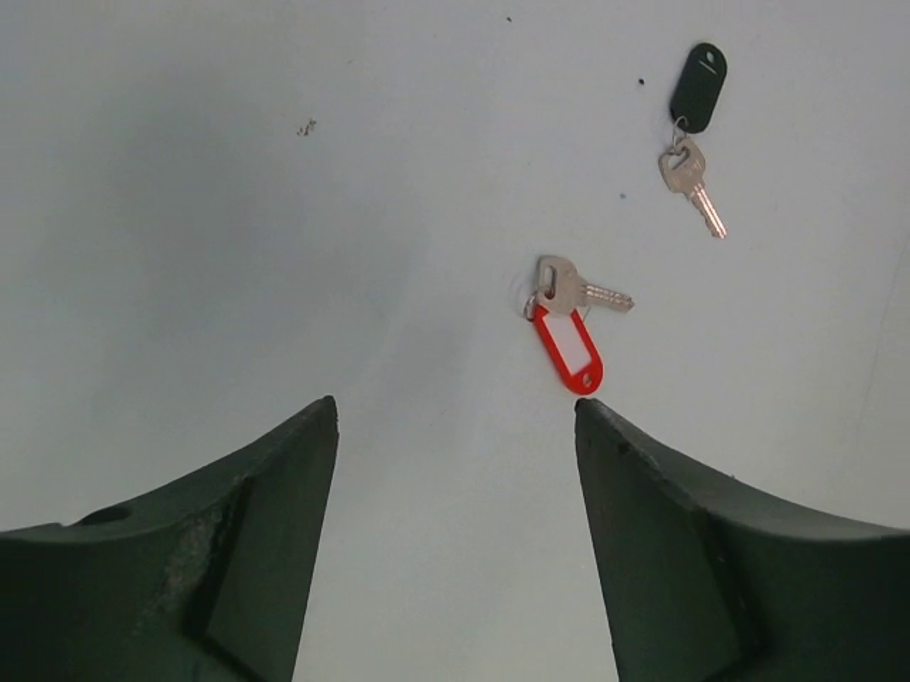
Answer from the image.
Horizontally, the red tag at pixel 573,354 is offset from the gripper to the right.
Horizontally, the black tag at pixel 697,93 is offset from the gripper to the right.
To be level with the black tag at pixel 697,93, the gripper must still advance 184 mm.
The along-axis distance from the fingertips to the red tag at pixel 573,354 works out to 74 mm.
